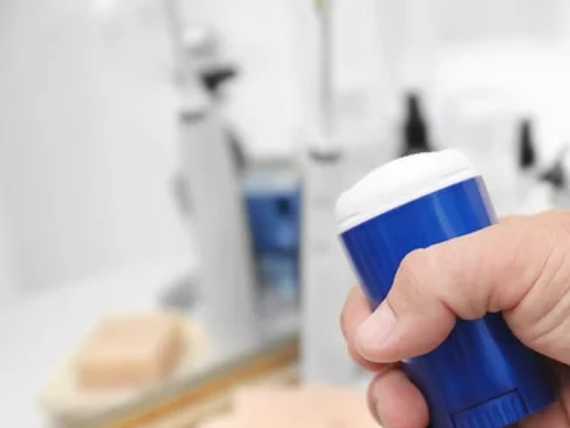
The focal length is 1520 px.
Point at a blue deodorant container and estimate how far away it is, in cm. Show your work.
Location: (474, 348)
Opposite edges: (389, 165), (499, 427)
Apparent span = sqrt((499 - 389)**2 + (427 - 165)**2) = 284 px
True span ~ 11.7 cm
Distance = focal length * true span / apparent span = 1520 * 11.7 / 284 = 62.6 cm
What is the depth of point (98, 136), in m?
0.807
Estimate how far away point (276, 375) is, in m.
0.882
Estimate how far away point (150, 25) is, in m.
0.823
